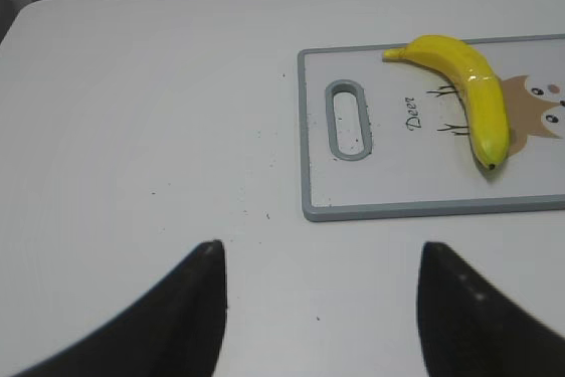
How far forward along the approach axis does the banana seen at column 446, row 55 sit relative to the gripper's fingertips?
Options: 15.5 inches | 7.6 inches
15.5 inches
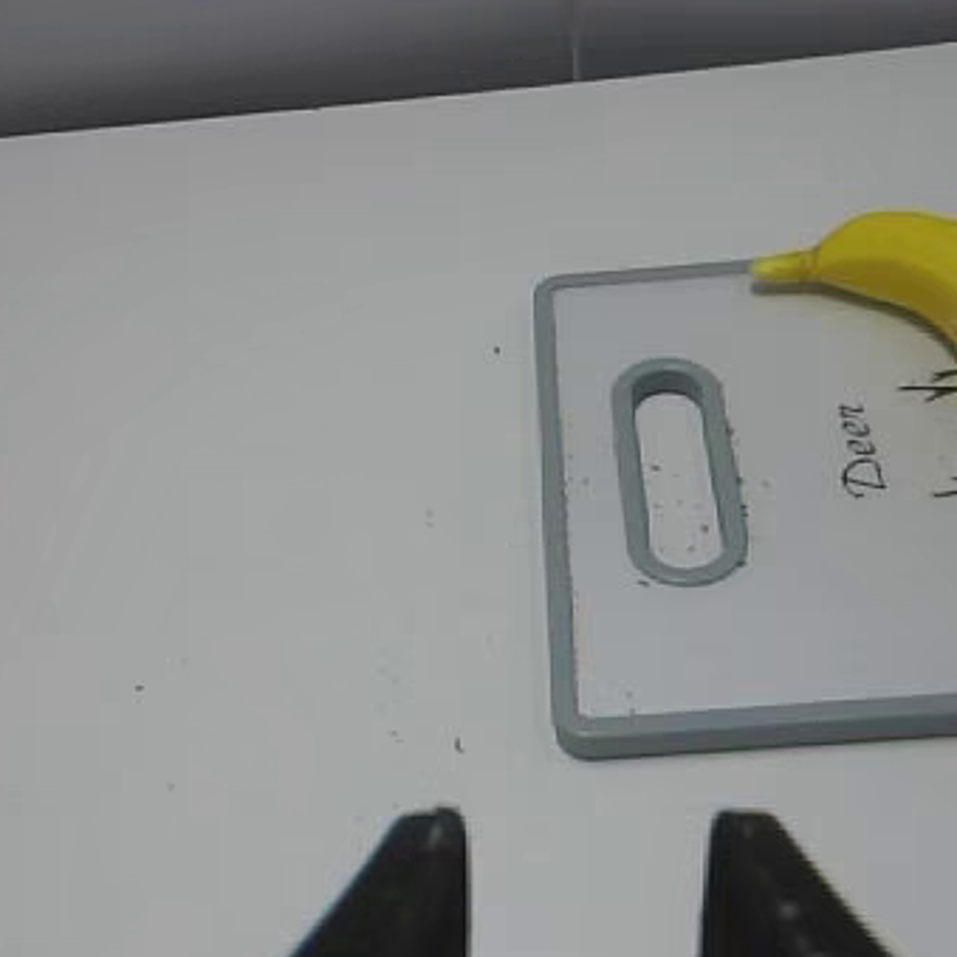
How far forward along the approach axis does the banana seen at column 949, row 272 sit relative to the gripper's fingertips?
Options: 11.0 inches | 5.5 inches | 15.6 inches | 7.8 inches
15.6 inches
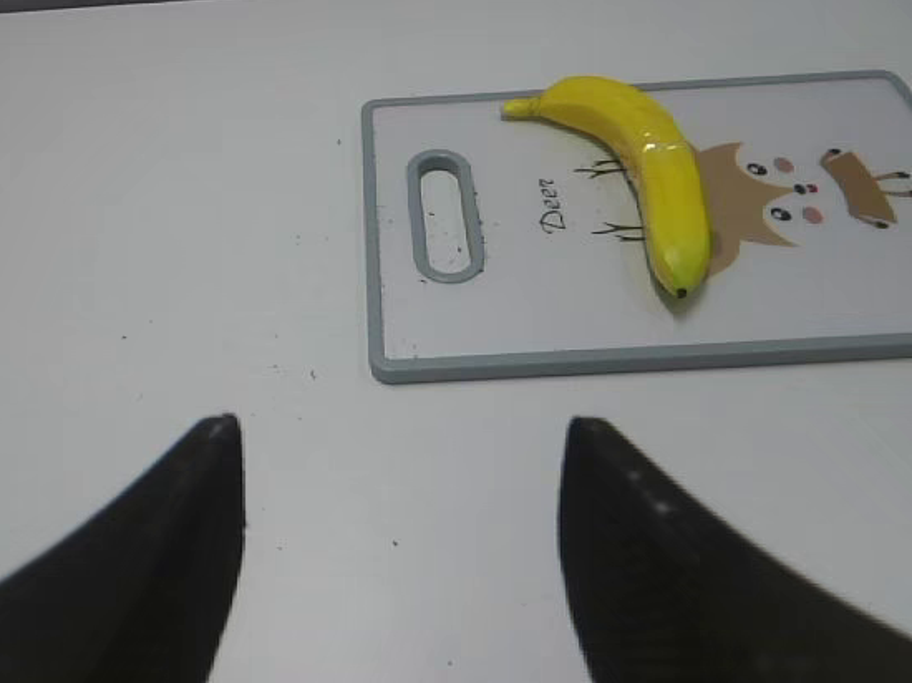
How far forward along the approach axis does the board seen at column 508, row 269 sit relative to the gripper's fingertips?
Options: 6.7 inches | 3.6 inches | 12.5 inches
12.5 inches
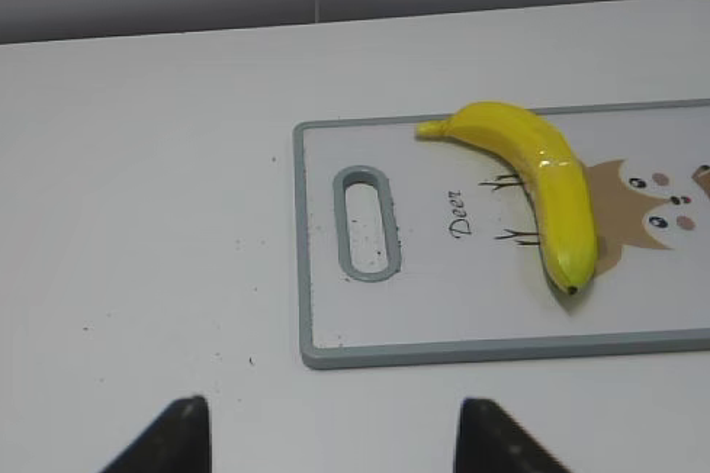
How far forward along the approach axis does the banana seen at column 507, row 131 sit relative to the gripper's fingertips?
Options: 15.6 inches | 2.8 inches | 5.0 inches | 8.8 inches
15.6 inches
